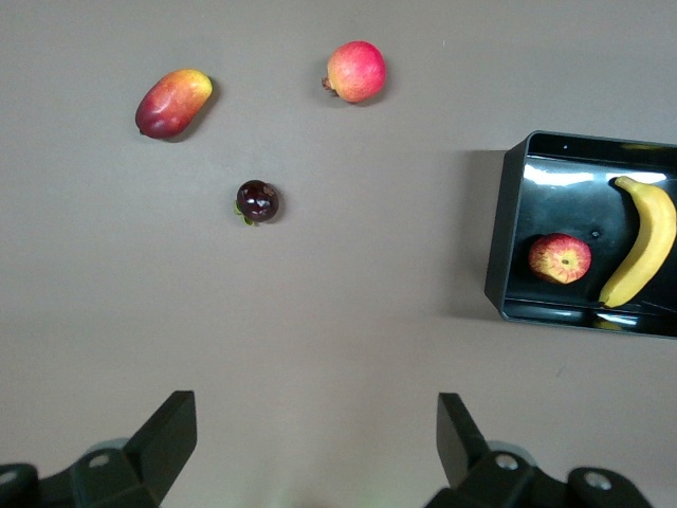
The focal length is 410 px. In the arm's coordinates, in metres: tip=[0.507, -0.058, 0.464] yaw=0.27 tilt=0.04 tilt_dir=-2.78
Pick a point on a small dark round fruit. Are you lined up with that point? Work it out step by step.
Small dark round fruit: pixel (257, 201)
Where the gripper would land: (348, 270)
Gap right in the picture ≈ -0.123 m
Gap up in the picture ≈ 0.106 m
Picture right, in the arm's axes = (cos(yaw), sin(yaw)) = (cos(0.27), sin(0.27)) = (0.964, 0.267)
Picture up, in the arm's axes = (-sin(yaw), cos(yaw)) = (-0.267, 0.964)
Move = gap right · picture right + gap up · picture up = -0.123 · (0.964, 0.267) + 0.106 · (-0.267, 0.964) = (-0.147, 0.069) m
Goal = tip + move = (0.507, -0.058) + (-0.147, 0.069) = (0.360, 0.011) m
Length of the move = √((-0.147)² + 0.069²) = 0.162 m
Lined up (within 0.02 m)? 0.162 ≥ 0.02, so no
